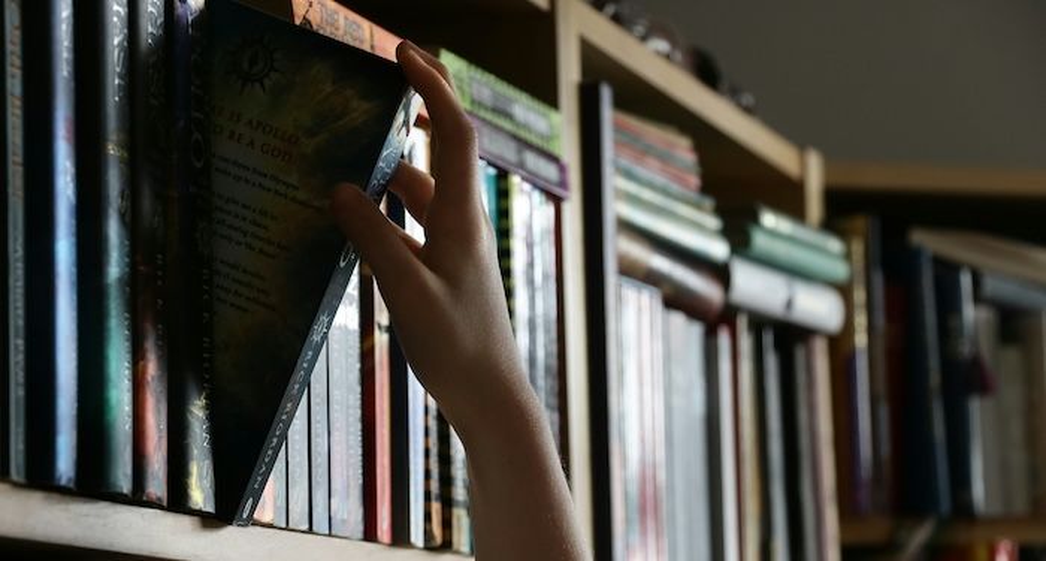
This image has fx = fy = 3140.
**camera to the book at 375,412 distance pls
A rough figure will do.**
It's 175 cm away.

